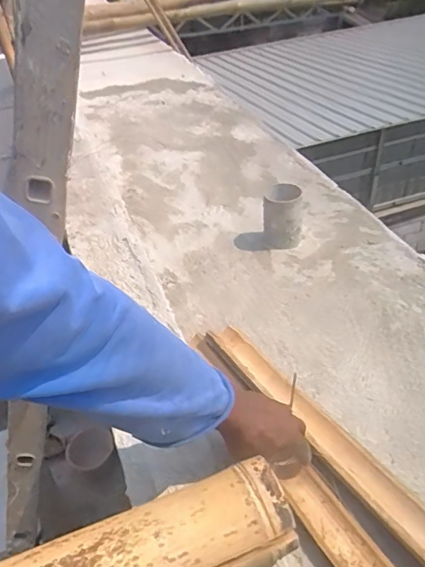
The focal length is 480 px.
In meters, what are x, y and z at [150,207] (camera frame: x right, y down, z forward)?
(-0.145, -0.176, 1.111)

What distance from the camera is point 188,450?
0.557m

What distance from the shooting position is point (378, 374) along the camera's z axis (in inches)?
27.88

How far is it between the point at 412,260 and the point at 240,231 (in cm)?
33.7

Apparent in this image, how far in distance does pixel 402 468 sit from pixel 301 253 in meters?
0.451

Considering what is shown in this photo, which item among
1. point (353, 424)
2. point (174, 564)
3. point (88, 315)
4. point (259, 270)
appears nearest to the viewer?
point (88, 315)

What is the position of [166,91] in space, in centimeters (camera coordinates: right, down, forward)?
(-16.1, -66.1, 165.5)

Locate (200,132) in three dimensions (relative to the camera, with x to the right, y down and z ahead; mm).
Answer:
(-35, -439, 1404)

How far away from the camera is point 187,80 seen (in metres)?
1.760

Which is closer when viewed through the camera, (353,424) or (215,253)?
(353,424)

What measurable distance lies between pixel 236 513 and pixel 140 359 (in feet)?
0.581

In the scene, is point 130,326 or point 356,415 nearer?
point 130,326

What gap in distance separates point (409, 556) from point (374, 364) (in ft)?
0.926

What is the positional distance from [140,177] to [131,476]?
0.847 m

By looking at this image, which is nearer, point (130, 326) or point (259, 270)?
point (130, 326)

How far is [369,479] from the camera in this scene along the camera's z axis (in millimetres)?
564

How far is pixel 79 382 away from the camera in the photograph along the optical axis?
12.41 inches

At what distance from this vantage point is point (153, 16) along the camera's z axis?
203.5 centimetres

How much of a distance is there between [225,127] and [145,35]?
3.409 ft

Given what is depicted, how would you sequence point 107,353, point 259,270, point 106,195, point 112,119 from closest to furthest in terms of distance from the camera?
point 107,353
point 259,270
point 106,195
point 112,119

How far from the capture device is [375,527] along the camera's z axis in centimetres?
51.7

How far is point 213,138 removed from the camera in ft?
4.467

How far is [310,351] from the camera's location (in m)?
0.743
